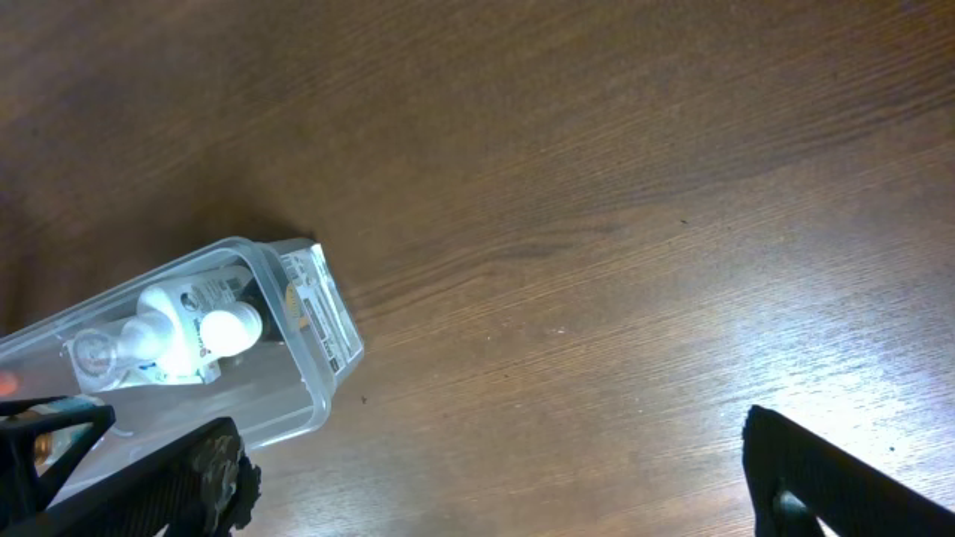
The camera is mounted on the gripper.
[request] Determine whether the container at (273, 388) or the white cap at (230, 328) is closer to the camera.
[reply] the white cap
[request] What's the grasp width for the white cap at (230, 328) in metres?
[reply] 0.035m
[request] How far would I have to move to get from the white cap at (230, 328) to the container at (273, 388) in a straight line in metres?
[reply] 0.161m
